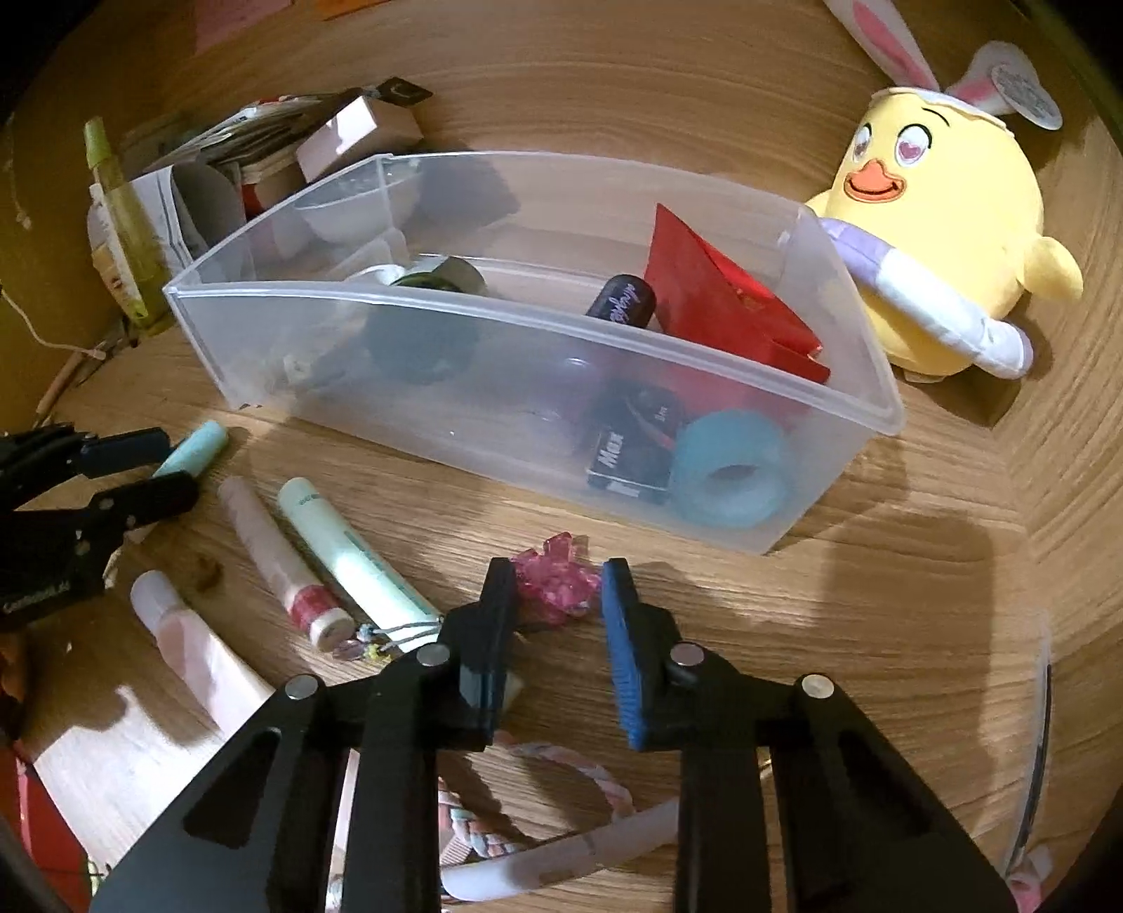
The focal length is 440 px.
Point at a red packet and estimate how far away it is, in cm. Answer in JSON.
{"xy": [711, 303], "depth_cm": 14.6}
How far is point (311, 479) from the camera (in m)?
0.154
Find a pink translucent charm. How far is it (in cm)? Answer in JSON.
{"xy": [559, 588], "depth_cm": 12.3}
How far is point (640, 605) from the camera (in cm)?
9.5
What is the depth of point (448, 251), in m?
0.253
